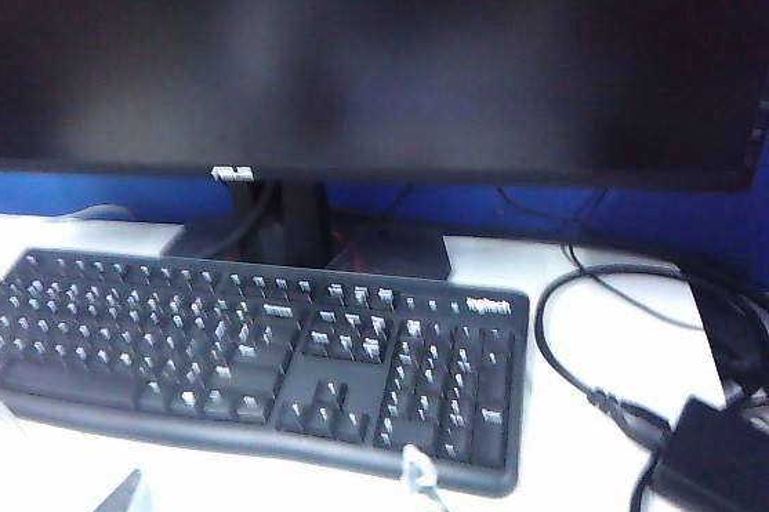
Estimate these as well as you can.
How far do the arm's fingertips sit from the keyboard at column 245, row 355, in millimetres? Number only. 350
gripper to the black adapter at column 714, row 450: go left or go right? right
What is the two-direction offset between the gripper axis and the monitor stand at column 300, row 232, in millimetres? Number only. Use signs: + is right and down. -26, 179
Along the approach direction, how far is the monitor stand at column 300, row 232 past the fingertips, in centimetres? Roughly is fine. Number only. 36
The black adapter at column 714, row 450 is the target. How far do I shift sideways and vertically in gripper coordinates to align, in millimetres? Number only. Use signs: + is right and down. 209, 196
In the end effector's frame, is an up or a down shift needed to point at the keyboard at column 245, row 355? down
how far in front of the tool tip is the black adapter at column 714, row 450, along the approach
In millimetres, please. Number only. 168
